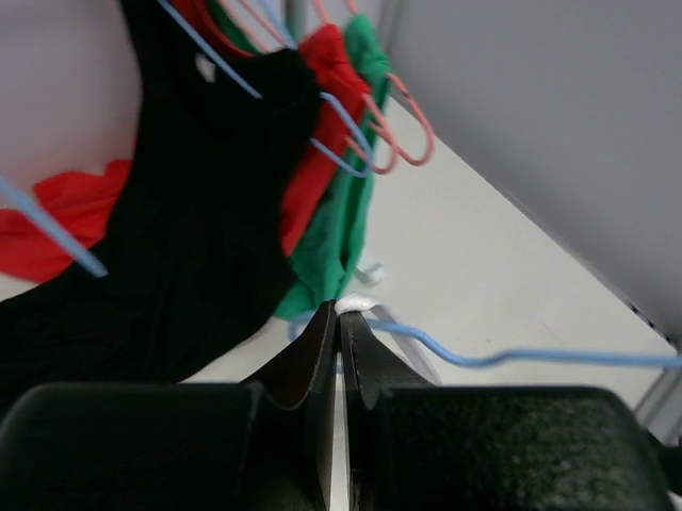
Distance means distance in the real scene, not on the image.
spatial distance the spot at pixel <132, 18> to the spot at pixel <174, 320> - 311 millimeters
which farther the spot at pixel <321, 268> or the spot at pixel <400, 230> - the spot at pixel <400, 230>
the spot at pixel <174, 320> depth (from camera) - 471 millimeters
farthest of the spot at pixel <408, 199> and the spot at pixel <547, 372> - the spot at pixel <408, 199>
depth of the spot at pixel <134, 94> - 589 millimeters
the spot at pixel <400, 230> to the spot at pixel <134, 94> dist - 431 millimeters
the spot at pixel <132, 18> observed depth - 400 millimeters
